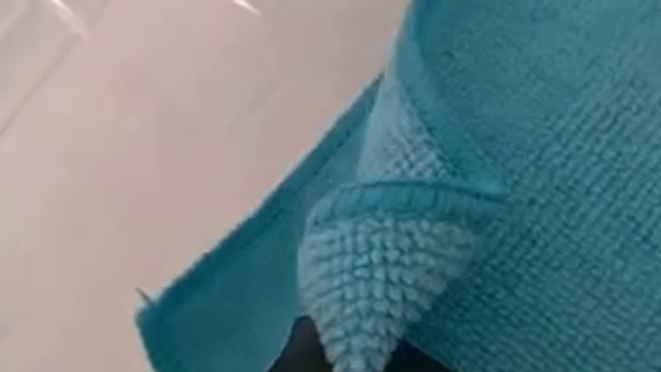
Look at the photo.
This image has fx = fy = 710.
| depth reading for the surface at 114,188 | 21.4 cm |
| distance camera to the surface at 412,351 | 8.9 cm |
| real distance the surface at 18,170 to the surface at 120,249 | 6.0 cm |
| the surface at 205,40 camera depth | 22.2 cm |
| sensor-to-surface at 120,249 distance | 20.4 cm |
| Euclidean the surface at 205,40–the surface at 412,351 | 15.7 cm |
